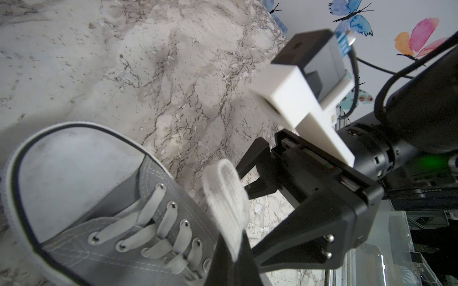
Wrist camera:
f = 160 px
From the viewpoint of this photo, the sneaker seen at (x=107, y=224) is 10cm away.
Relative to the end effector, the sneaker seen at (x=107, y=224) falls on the left.
